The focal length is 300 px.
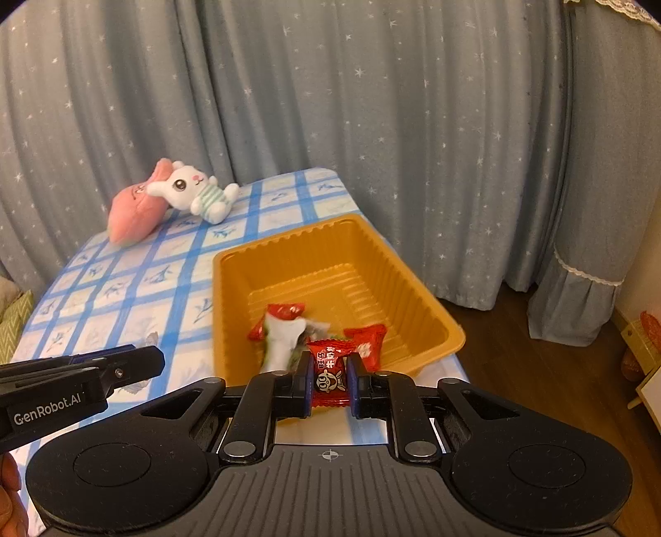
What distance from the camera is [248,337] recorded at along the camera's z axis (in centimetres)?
33.9

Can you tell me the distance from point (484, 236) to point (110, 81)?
1.36 meters

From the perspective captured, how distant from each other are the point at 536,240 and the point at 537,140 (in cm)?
43.4

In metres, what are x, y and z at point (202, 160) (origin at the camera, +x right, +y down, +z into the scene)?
(-0.344, -0.343, 0.749)

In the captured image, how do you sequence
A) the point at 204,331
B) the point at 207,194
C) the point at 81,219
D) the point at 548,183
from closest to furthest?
the point at 204,331, the point at 207,194, the point at 81,219, the point at 548,183

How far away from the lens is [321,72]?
2.287ft

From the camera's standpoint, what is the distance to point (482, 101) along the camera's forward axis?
774 mm

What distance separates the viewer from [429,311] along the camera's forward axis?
27.3cm

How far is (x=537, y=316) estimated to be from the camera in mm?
1131

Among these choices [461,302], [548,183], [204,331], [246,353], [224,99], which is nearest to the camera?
[246,353]

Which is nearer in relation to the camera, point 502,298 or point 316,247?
point 316,247

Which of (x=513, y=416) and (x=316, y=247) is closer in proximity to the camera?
(x=513, y=416)

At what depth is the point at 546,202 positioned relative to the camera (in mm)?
985

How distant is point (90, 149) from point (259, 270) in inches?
30.38

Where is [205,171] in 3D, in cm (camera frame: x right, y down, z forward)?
(-33.8, -31.6, 76.1)

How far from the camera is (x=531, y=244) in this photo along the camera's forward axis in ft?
3.69

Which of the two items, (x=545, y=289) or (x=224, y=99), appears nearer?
(x=224, y=99)

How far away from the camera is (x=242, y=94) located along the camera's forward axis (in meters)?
0.66

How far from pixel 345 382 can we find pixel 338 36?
2.843 ft

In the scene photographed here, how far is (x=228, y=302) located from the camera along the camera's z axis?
348 millimetres

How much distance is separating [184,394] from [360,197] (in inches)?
36.69

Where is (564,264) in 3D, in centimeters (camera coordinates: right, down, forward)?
(88.7, -8.4, 91.7)

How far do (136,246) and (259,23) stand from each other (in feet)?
2.15
